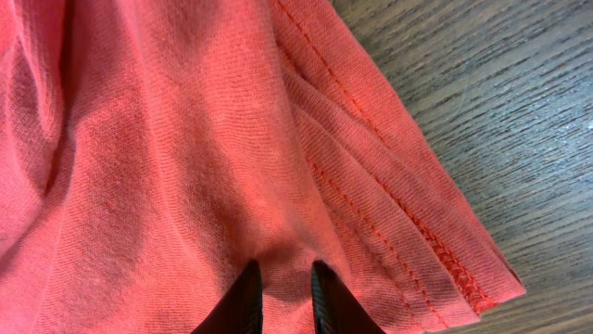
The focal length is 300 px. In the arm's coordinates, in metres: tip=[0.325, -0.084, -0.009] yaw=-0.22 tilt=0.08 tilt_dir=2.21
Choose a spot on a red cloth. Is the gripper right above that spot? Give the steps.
Red cloth: pixel (213, 144)
Spot straight below the gripper: (293, 276)
Gap right in the picture ≈ -0.021 m
Gap up in the picture ≈ 0.043 m
Picture right, in the arm's axes = (cos(yaw), sin(yaw)) = (cos(-0.22), sin(-0.22)) = (0.976, -0.218)
Picture up, in the arm's axes = (-sin(yaw), cos(yaw)) = (0.218, 0.976)
Move = gap right × picture right + gap up × picture up = -0.021 × (0.976, -0.218) + 0.043 × (0.218, 0.976) = (-0.011, 0.047) m
New position = tip + move = (0.325, -0.084) + (-0.011, 0.047) = (0.314, -0.037) m
Length of the move = √((-0.011)² + 0.047²) = 0.048 m
Lined up (within 0.02 m)? 0.048 ≥ 0.02, so no
